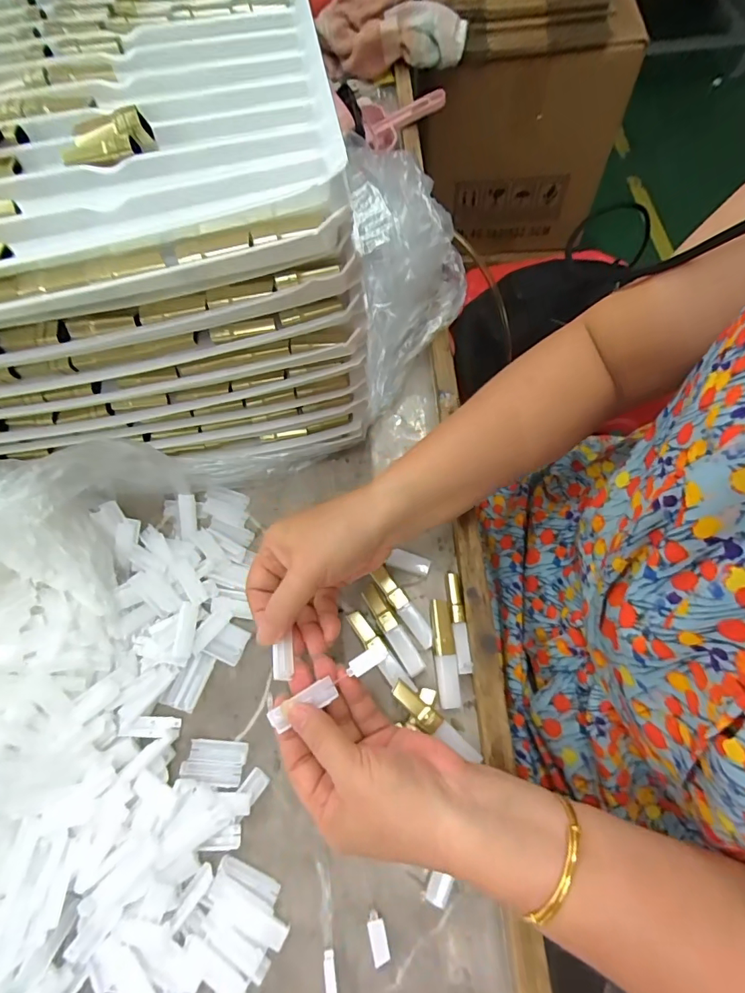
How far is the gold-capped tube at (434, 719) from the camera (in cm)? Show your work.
Endpoints: (395, 683), (479, 763)
Physical size ≈ 7.9 cm
Size in pixels = √((479 − 395)² + (763 − 683)²) = 116 px
Focal length ≈ 470 px
Depth = focal length × physical size / size in pixels = 470 × 7.9 / 116 = 32.0 cm
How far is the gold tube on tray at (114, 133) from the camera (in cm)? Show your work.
Endpoints: (62, 160), (150, 125)
Physical size ≈ 5.1 cm
Size in pixels = √((150 − 62)² + (160 − 125)²) = 95 px
Depth = focal length × physical size / size in pixels = 470 × 5.1 / 95 = 25.2 cm
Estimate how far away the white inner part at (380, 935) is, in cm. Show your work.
Endpoints: (372, 909), (383, 966)
Physical size ≈ 3.6 cm
Size in pixels = √((383 − 372)² + (966 − 909)²) = 58 px
Depth = focal length × physical size / size in pixels = 470 × 3.6 / 58 = 29.2 cm
